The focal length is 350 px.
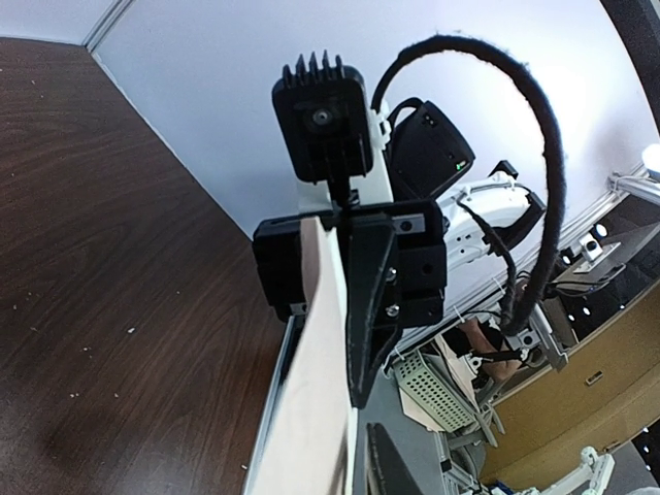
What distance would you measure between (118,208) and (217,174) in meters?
0.301

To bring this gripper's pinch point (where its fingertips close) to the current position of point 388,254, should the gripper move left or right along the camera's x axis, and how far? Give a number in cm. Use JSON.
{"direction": "right", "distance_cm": 2.0}

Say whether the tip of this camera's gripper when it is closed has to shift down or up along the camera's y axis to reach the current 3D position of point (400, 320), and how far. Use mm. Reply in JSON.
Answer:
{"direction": "up", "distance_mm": 20}

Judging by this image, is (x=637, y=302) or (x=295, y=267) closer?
(x=295, y=267)

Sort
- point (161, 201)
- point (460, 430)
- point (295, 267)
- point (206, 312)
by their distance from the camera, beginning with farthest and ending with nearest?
point (460, 430)
point (161, 201)
point (206, 312)
point (295, 267)

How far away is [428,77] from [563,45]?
32.1 cm

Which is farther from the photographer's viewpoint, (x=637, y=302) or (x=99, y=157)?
(x=637, y=302)

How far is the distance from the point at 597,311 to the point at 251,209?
15.497 feet

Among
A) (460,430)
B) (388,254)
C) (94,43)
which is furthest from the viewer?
(460,430)

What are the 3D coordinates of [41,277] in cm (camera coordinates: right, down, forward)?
(-27.6, 1.9, 24.1)

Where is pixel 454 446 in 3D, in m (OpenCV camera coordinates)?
(0.672, 1.097, 1.752)

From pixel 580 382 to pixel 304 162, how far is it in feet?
9.584

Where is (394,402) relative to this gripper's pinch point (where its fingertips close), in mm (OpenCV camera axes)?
(121, 265, 621)

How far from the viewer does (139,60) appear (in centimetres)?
57.1

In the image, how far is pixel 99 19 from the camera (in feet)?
1.632

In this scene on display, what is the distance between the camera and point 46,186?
29.3 cm

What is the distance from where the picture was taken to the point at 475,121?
0.608 m

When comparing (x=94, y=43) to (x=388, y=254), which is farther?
(x=94, y=43)

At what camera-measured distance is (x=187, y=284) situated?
427 millimetres

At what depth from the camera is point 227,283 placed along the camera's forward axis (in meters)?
0.505

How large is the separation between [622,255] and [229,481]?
76.2cm

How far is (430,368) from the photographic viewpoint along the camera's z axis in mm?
754

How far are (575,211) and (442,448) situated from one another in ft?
2.152

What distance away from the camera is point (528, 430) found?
2190 millimetres

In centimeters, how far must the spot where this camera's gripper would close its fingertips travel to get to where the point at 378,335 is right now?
7.6

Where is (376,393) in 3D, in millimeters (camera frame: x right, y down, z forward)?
(77, 277, 672)

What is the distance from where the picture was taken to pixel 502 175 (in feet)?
1.379
